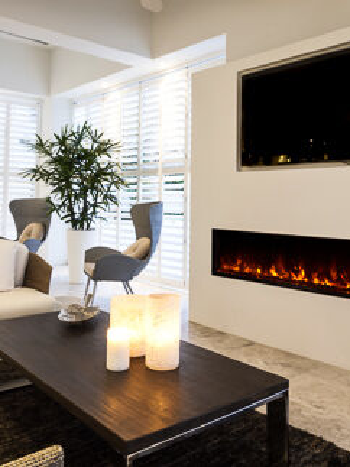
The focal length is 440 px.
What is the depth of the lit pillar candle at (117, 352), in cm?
167.6
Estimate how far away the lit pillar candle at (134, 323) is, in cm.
184.7
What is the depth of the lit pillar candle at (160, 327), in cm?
170.9
